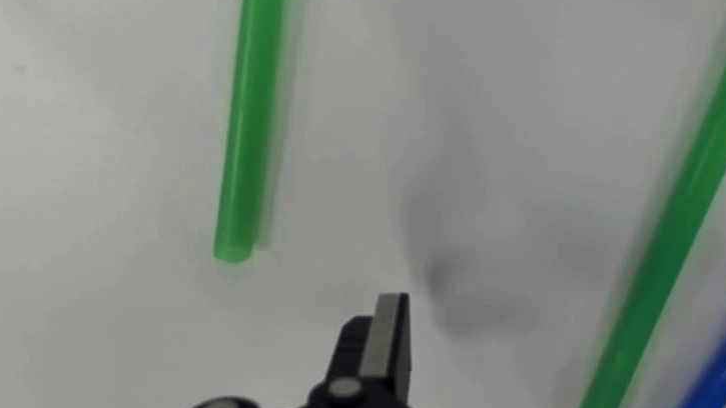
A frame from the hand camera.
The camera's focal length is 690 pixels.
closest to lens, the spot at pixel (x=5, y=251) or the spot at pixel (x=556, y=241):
The spot at pixel (x=556, y=241)
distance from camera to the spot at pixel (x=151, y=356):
0.188 meters
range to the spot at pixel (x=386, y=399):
0.110 meters
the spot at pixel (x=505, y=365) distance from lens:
0.164 meters
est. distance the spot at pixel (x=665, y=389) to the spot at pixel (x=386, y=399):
0.085 meters
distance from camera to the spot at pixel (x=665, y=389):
0.157 meters
